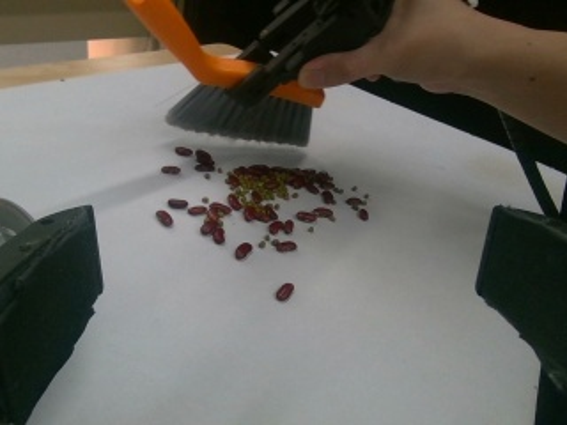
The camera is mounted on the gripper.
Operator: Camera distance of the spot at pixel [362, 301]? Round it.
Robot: Approx. 26cm.
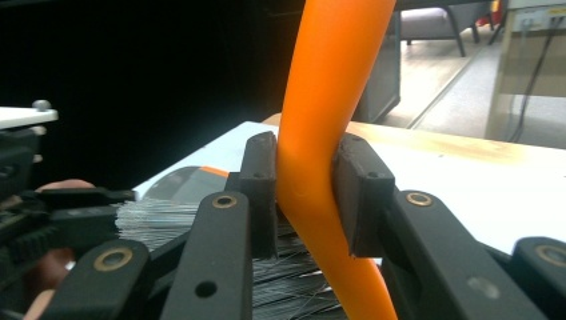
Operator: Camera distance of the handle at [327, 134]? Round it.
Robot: Approx. 9cm.
